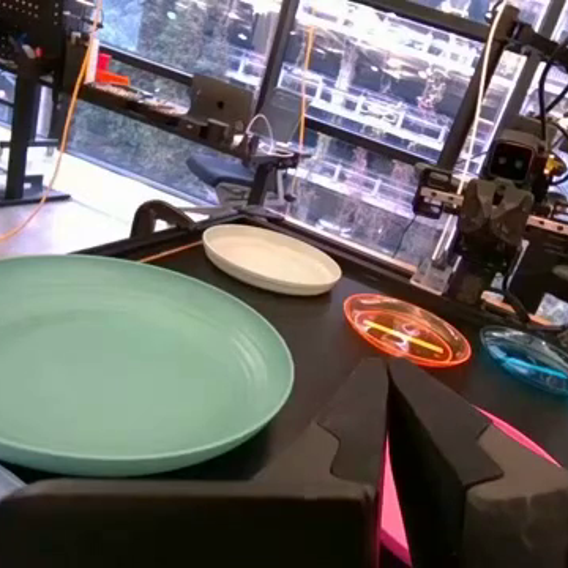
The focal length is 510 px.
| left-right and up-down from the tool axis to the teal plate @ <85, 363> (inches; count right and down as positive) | (-7, 5) |
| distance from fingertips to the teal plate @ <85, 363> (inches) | 13 |
